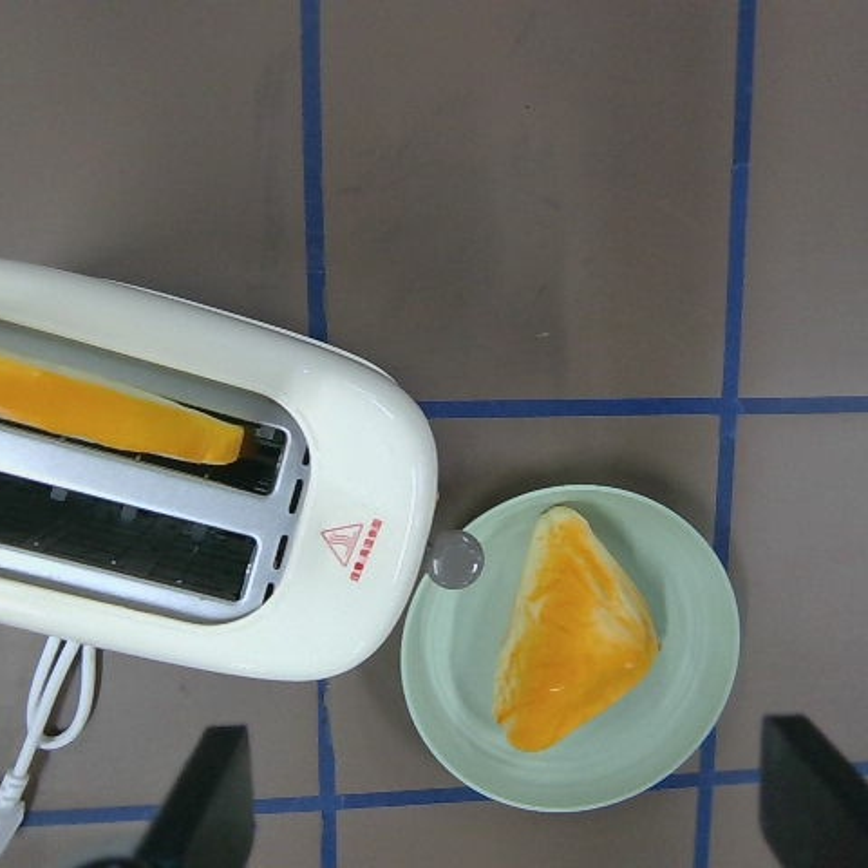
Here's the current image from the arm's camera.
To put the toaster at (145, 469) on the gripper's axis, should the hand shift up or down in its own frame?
The gripper should go up.
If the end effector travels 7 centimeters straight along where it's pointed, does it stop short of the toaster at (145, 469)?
Yes
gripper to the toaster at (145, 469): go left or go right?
Should be left.
